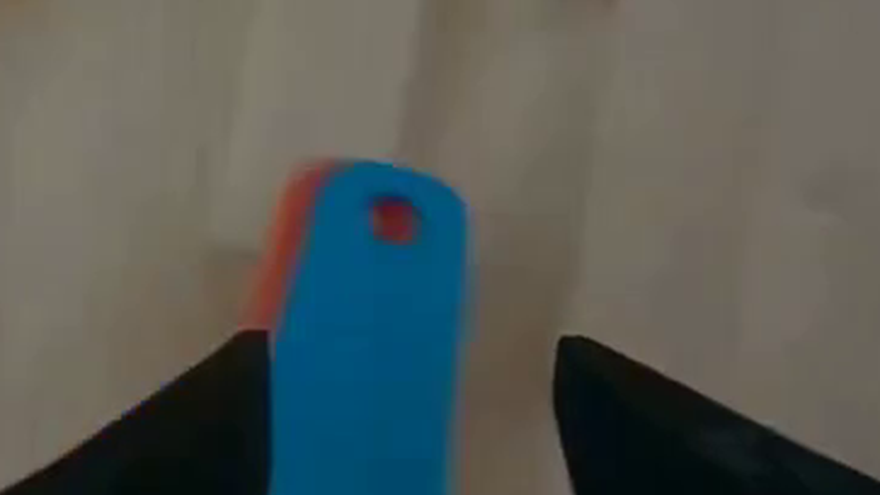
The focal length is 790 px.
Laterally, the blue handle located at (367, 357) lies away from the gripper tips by 1 centimeter to the left.
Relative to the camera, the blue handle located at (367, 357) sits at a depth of 13 centimeters.
